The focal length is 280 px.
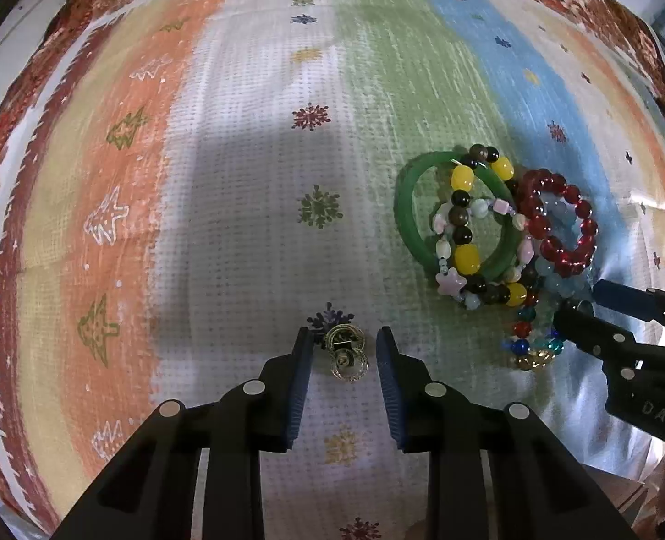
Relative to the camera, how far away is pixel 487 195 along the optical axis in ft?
0.457

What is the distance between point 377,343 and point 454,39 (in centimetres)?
25.3

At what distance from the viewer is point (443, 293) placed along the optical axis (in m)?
0.124

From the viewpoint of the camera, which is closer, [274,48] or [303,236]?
[303,236]

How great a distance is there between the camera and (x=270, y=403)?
7.6 centimetres

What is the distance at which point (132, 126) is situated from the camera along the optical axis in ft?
0.469

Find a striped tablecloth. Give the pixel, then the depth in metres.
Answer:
(248, 195), 0.135 metres

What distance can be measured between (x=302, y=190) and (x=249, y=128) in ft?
0.177

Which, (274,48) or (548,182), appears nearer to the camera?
(548,182)

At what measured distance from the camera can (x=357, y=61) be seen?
0.507 feet

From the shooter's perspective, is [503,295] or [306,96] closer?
[503,295]

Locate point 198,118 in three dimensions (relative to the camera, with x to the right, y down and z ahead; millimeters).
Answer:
(-85, -94, 143)

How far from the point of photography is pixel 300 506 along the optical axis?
0.104m

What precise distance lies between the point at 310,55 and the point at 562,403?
0.285 meters

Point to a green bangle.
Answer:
[408, 214]

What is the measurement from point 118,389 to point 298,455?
10.2 cm

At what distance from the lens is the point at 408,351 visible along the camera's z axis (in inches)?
4.90

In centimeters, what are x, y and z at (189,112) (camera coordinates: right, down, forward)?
(-9.3, -10.1, 14.4)

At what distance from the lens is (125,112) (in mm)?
146
